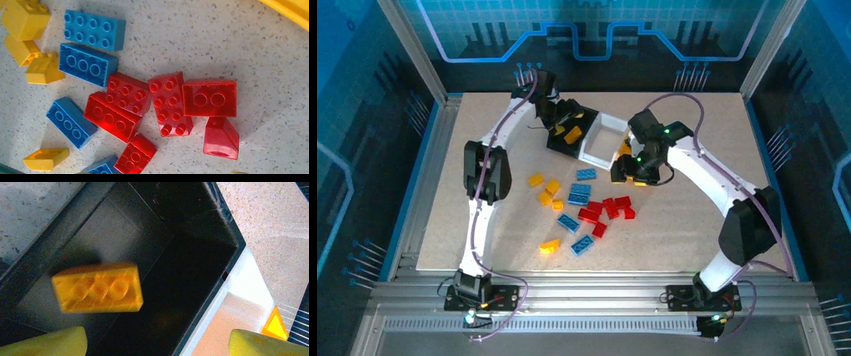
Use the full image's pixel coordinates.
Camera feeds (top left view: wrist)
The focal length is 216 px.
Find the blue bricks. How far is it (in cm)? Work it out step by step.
Pixel: (92, 29)
Edge pixels: (65, 25), (124, 37)
Size in pixels = sqrt((124 - 65)**2 + (37 - 25)**2) = 60 px
Real size ~ 6.6 cm
Depth = focal length * real size / size in pixels = 216 * 6.6 / 60 = 23.8 cm
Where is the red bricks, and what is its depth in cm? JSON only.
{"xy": [169, 104], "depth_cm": 21.6}
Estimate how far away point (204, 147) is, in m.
0.201
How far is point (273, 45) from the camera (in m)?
0.184
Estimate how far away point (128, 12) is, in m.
0.221
